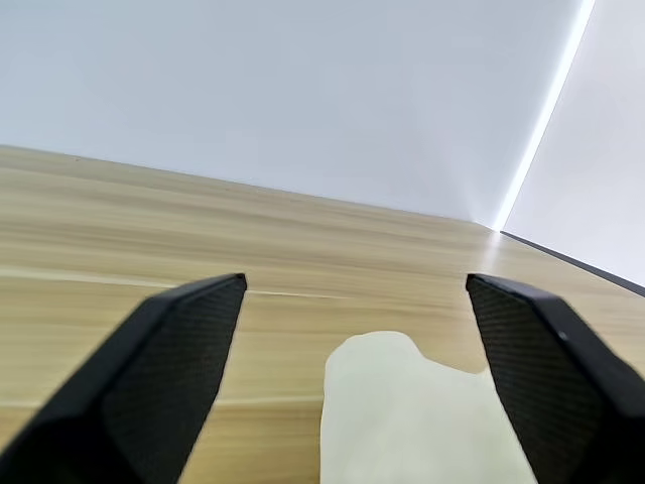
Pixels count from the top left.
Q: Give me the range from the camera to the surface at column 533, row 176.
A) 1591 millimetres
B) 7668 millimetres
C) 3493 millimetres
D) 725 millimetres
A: D) 725 millimetres
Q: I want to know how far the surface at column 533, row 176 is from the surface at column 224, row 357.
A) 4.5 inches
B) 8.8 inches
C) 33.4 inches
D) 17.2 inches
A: C) 33.4 inches
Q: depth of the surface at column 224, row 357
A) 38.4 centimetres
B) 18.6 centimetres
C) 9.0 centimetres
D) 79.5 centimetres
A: C) 9.0 centimetres
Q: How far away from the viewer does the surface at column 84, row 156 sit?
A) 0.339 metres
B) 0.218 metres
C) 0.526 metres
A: C) 0.526 metres
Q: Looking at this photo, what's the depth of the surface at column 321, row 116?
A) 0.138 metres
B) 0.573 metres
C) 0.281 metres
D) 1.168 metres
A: B) 0.573 metres
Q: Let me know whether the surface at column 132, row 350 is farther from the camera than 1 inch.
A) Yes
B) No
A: A) Yes
